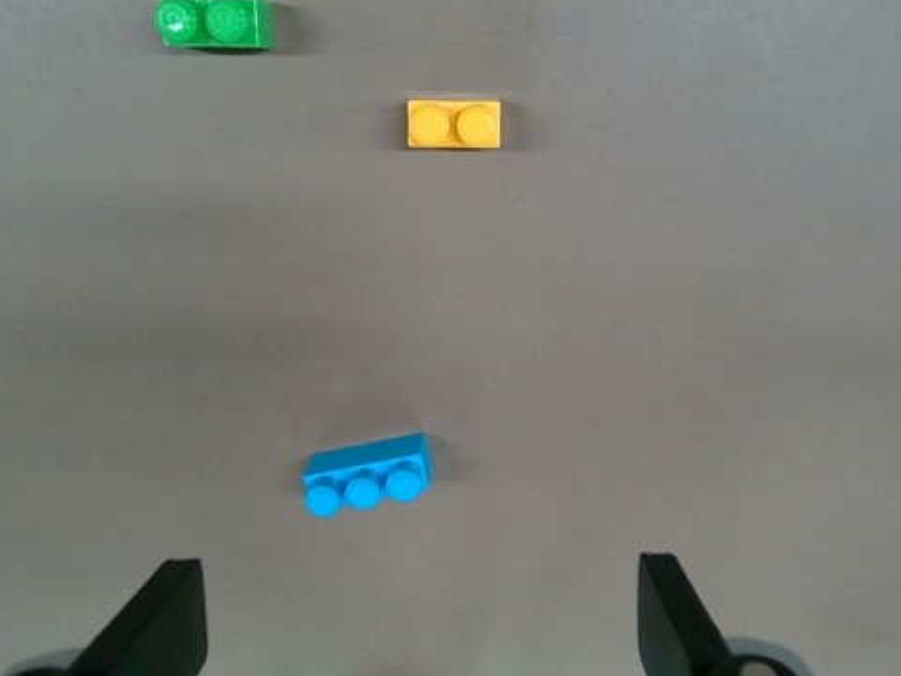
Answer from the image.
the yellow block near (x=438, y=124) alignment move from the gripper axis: 12 millimetres left / 144 millimetres up
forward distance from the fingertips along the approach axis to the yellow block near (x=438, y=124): 332 millimetres
